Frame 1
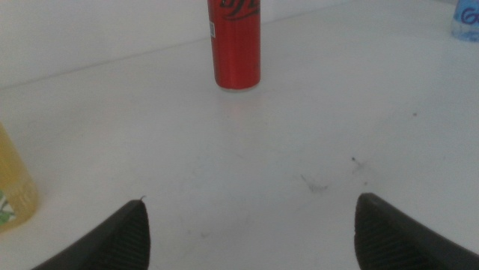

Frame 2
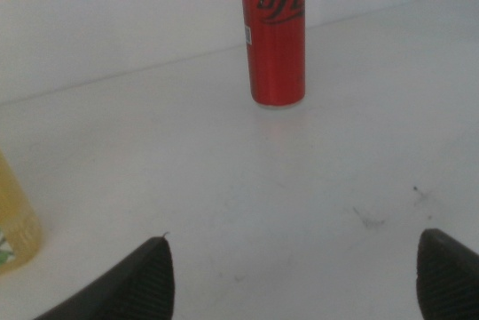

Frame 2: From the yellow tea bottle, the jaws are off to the right as seen in the photo.
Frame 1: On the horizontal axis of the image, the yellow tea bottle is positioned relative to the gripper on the left.
